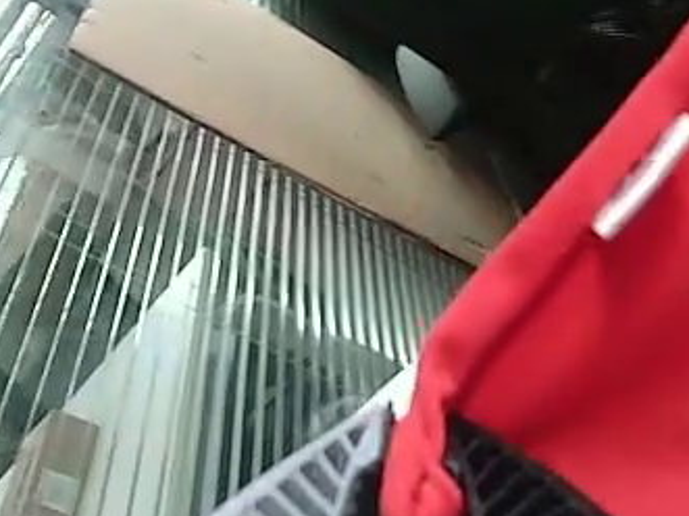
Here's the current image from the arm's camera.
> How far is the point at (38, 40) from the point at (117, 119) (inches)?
4.6 inches.
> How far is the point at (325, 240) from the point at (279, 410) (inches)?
9.7 inches.
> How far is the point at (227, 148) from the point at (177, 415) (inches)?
13.8 inches.
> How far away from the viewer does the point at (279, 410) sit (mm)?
953 millimetres.
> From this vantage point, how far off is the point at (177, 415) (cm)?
89.2 centimetres.
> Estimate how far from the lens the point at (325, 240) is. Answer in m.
1.123 metres.
